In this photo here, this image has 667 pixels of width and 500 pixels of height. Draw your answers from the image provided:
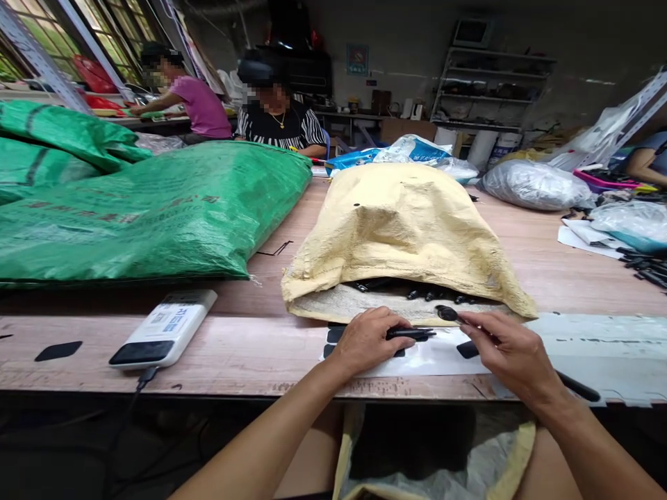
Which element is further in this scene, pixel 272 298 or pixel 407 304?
pixel 272 298

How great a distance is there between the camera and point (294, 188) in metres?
0.719

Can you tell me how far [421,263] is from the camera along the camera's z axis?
392 mm

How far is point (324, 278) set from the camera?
1.302 feet

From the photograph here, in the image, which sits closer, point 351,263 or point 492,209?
point 351,263

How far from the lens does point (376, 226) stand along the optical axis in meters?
0.433

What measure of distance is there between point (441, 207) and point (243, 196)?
1.427ft

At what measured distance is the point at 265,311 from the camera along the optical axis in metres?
0.420

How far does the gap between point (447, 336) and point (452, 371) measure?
0.207 feet

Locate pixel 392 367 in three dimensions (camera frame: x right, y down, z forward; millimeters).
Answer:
(87, 227, 305)

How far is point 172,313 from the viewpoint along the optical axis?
0.395 metres

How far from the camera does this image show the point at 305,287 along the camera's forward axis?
0.359 metres

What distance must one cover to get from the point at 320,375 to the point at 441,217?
43.0 cm

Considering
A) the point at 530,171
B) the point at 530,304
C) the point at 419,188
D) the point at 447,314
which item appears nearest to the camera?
the point at 447,314

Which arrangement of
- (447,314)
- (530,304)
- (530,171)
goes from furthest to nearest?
1. (530,171)
2. (530,304)
3. (447,314)

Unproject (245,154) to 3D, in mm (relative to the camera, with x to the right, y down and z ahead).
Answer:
(-249, -372, 700)

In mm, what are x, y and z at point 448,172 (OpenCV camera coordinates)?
(504, -455, 861)

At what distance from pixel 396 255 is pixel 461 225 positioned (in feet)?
0.553

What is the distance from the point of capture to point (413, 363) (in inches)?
12.02

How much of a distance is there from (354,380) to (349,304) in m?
0.151

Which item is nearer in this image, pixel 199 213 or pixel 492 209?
pixel 199 213

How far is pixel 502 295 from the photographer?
1.198 feet

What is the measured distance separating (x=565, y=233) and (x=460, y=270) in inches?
22.39
